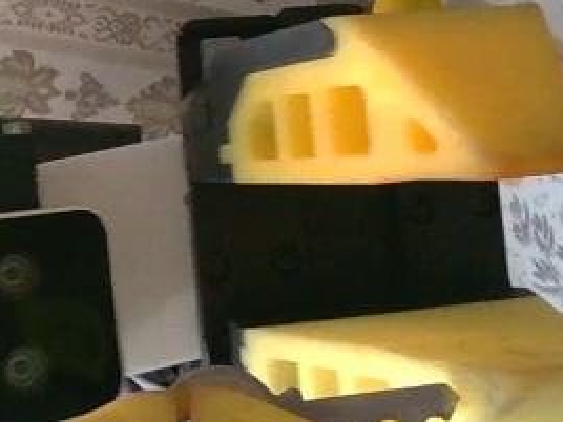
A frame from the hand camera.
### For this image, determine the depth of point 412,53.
11.7 cm

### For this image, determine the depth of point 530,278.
51.7 cm

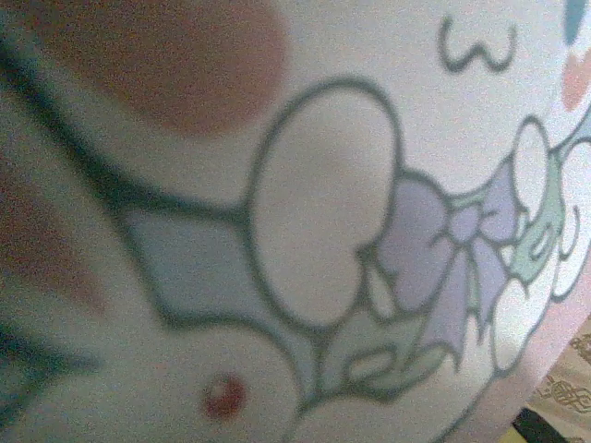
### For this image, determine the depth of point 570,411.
47.9 cm

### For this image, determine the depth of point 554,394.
49.4 cm

